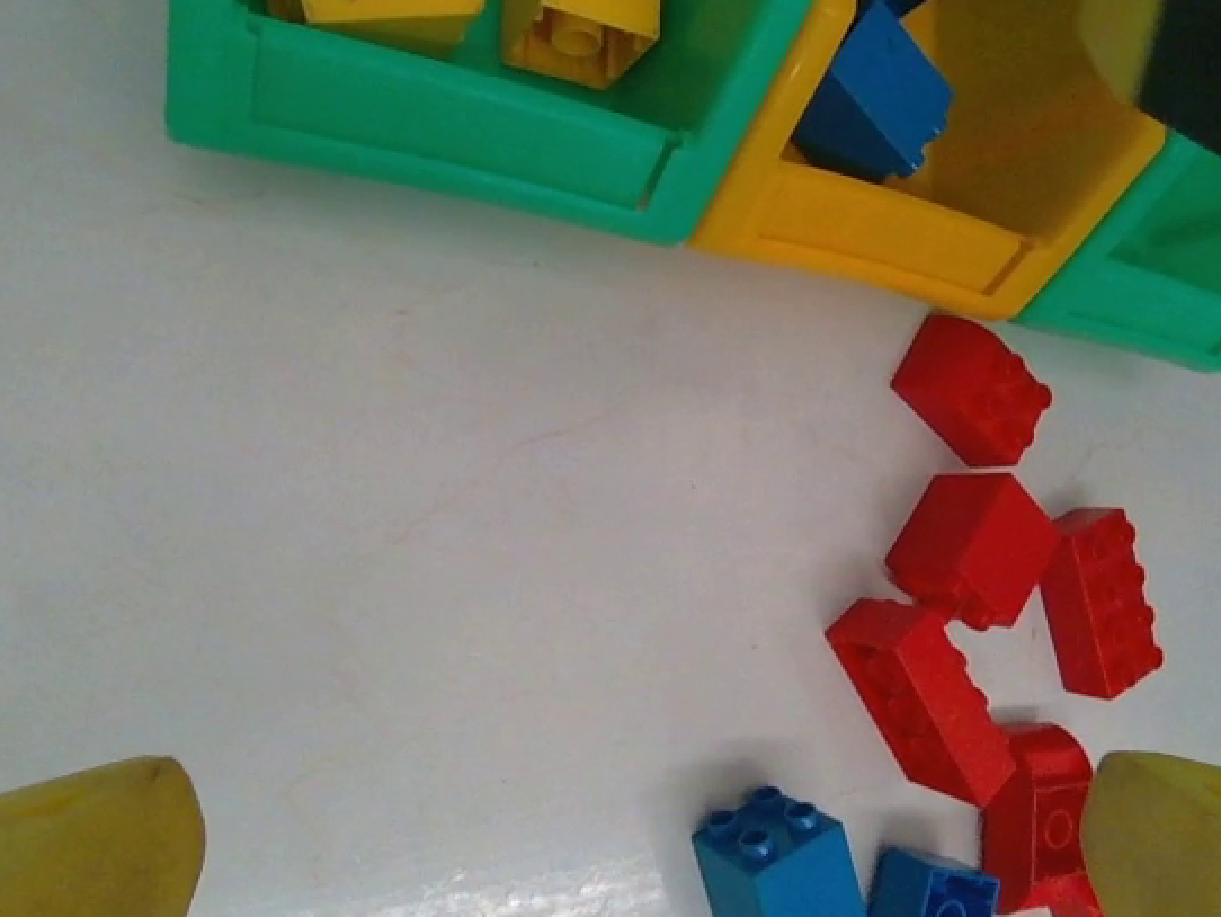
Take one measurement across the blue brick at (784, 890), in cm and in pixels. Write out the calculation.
True size ≈ 4.3 cm
Endpoints: (712, 912), (854, 870)
Size in the image = sqrt((854 - 712)^2 + (912 - 870)^2) = 148 px
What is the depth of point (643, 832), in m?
0.25
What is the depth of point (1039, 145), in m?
0.27
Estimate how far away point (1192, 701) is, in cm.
37.0
